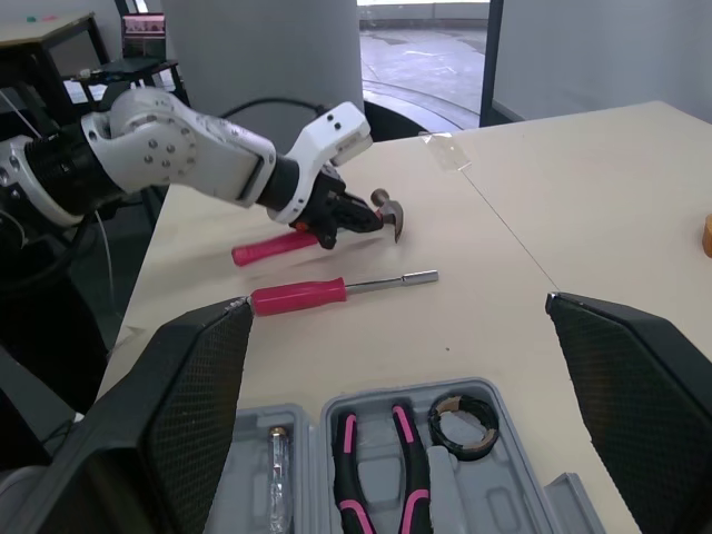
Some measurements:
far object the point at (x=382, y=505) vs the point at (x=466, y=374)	The point at (x=466, y=374)
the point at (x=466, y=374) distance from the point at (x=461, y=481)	8.8 centimeters
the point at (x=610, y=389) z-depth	7.7 centimeters
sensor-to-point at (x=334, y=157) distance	38.6 centimeters
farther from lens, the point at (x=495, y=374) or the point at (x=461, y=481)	The point at (x=495, y=374)
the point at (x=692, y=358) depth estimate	6.5 centimeters
